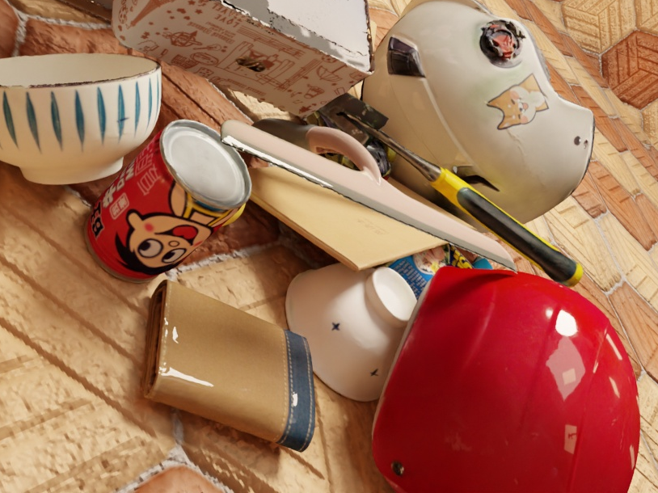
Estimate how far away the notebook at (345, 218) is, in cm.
65.4
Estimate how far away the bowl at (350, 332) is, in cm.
58.4
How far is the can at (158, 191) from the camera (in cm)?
46.3
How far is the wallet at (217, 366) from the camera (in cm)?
47.1
